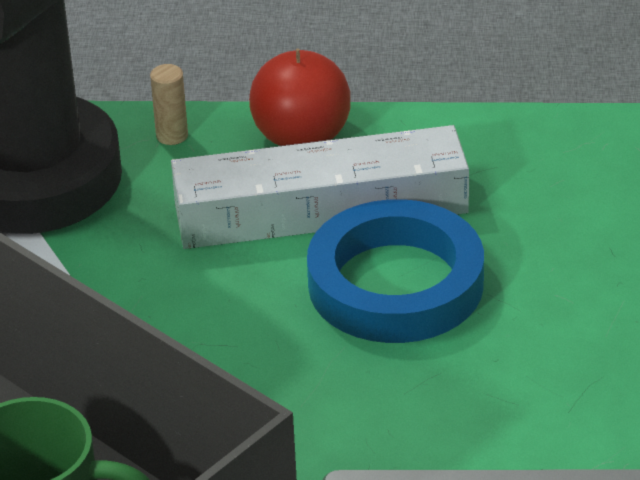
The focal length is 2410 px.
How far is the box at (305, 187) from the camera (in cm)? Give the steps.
Actual span ≈ 19.0 cm
Endpoints: (175, 204), (468, 168)
Span in pixels = √((468 - 175)² + (204 - 168)²) = 295 px
Distance = focal length × actual span / span in pixels = 2410 × 19.0 / 295 = 155.2 cm
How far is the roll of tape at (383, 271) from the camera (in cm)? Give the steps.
Actual span ≈ 10.9 cm
Endpoints: (307, 271), (483, 271)
Span in pixels = 483 - 307 = 176 px
Distance = focal length × actual span / span in pixels = 2410 × 10.9 / 176 = 149.3 cm
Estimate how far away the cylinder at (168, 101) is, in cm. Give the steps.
Actual span ≈ 5.7 cm
Endpoints: (165, 64), (173, 144)
Span in pixels = √((173 - 165)² + (144 - 64)²) = 80 px
Distance = focal length × actual span / span in pixels = 2410 × 5.7 / 80 = 171.7 cm
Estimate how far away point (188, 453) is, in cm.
134.6
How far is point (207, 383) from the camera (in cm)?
129.3
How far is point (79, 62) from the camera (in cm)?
295.0
